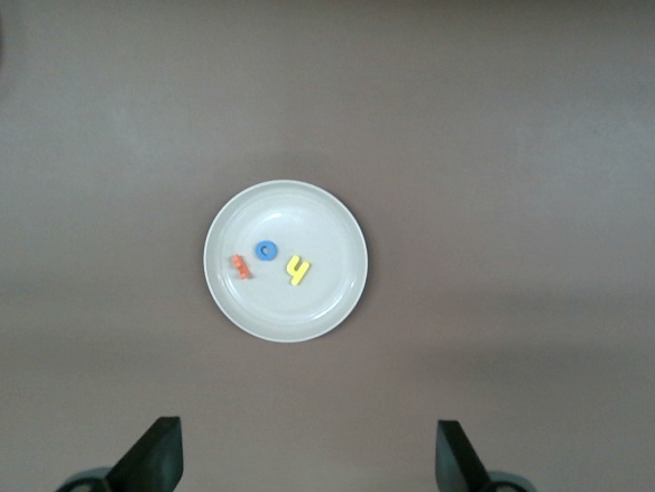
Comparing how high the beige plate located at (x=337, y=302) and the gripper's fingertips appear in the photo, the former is higher.
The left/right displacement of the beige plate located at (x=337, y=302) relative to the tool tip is 0.9 cm right.
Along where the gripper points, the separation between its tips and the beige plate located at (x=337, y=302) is 38.3 cm.
